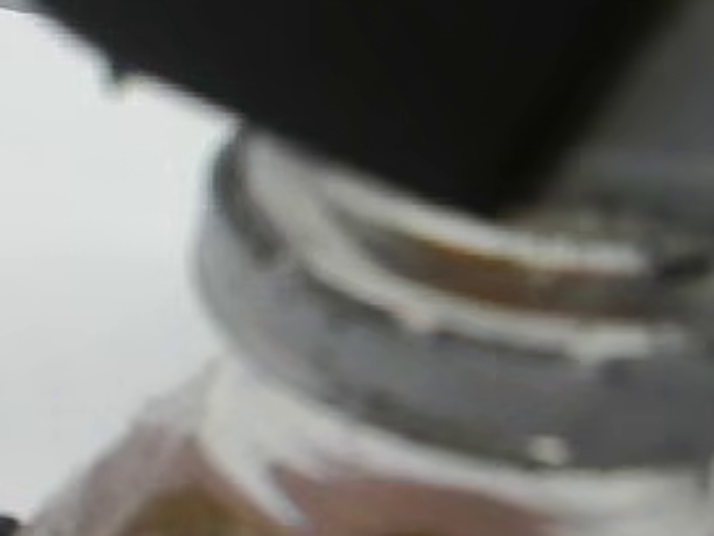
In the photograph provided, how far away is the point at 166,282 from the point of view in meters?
0.388

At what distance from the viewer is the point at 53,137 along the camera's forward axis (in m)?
0.470

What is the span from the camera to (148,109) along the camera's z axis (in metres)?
0.502

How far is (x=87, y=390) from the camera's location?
336 millimetres

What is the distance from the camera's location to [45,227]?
1.339ft

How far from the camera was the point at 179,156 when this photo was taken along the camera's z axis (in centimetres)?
46.7

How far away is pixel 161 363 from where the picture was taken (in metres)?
0.349

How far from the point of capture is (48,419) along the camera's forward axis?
323mm

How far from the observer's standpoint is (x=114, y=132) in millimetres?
478
